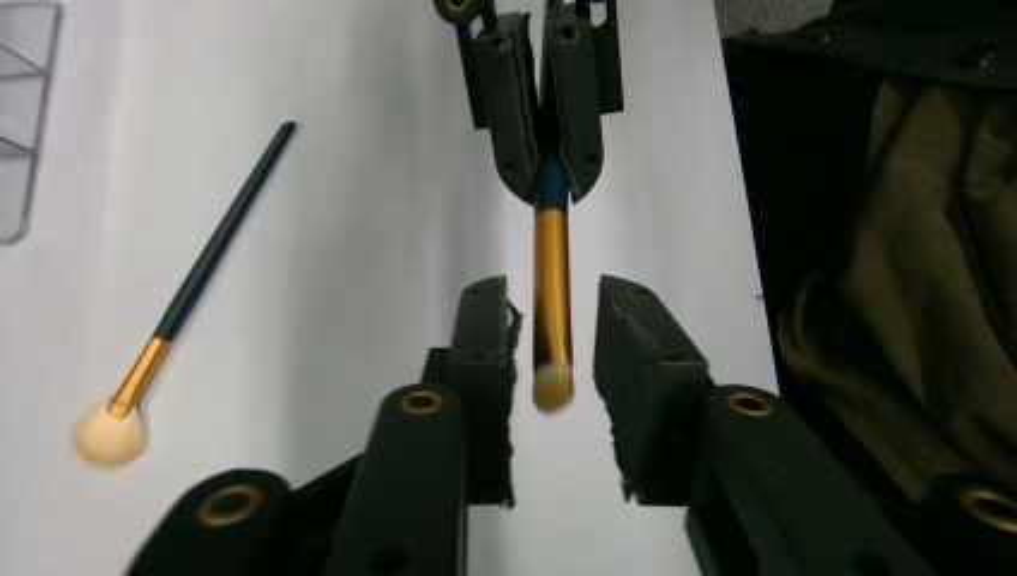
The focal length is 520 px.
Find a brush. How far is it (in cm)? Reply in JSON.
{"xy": [552, 325], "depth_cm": 9.5}
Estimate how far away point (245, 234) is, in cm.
22.8
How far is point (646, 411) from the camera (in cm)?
7.8
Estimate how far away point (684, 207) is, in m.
0.21
